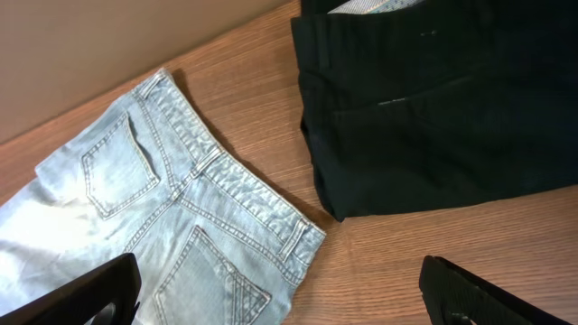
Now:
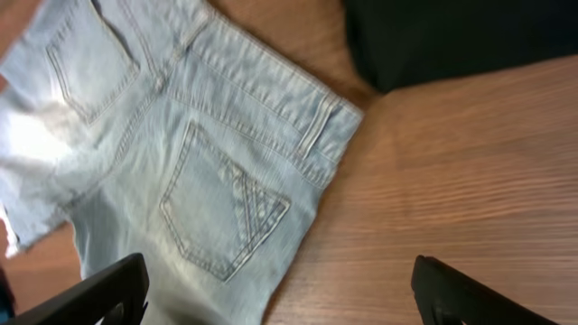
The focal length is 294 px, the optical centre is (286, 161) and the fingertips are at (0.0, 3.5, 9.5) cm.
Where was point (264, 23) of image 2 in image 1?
[258, 161]
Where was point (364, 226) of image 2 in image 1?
[328, 318]
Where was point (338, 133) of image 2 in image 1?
[309, 244]
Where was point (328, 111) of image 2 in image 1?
[302, 229]
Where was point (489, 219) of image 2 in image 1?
[418, 315]
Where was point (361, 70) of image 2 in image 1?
[324, 204]
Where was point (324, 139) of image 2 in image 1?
[299, 248]
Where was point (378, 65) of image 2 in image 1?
[333, 205]
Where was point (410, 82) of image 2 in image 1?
[354, 216]
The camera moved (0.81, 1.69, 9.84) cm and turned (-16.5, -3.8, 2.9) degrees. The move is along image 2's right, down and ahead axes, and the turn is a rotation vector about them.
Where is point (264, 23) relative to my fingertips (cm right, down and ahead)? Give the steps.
Same point in image 1: (258, 161)
Lens distortion: small
Corrected for the turn = (258, 161) rotated by (16.5, 3.8, -2.9) degrees = (275, 75)
Shift in y = 75 − 23 = 52 px
Pixels from centre = 75 − 161 = -86 px
Depth = (focal length × move down − pixels from centre × move ahead) ÷ shift = (294 × 1.69 − (-86) × 9.84) ÷ 52 = (496.86 − (-846.24)) ÷ 52 = 1343.1 ÷ 52 = 25.8 cm
Right of the camera = (x − centre x) × depth ÷ focal length = (264 − 286) × 25.8 ÷ 294 = -1.9 cm
Down from the camera = (y − centre y) × depth ÷ focal length = (23 − 161) × 25.8 ÷ 294 = -12.1 cm
Offset = (right, down, depth) − fingertips = (-1.9, -12.1, 25.8) − (0.0, 3.5, 9.5) = (-1.9, -15.6, 16.3) cm
Between the fingers? no
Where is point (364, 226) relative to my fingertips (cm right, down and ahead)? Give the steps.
Same point in image 1: (328, 318)
Lens distortion: small
Corrected for the turn = (328, 318) rotated by (16.5, 3.8, -2.9) degrees = (348, 220)
Shift in x = 348 − 364 = -16 px
Pixels from centre = 348 − 286 = 62 px
Depth = (focal length × move right − pixels from centre × move ahead) ÷ shift = (294 × 0.81 − 62 × 9.84) ÷ (-16) = (238.14 − 610.08) ÷ (-16) = -371.94 ÷ (-16) = 23.2 cm
Right of the camera = (x − centre x) × depth ÷ focal length = (364 − 286) × 23.2 ÷ 294 = 6.2 cm
Down from the camera = (y − centre y) × depth ÷ focal length = (226 − 161) × 23.2 ÷ 294 = 5.1 cm
Offset = (right, down, depth) − fingertips = (6.2, 5.1, 23.2) − (0.0, 3.5, 9.5) = (6.2, 1.6, 13.7) cm
Between the fingers? no
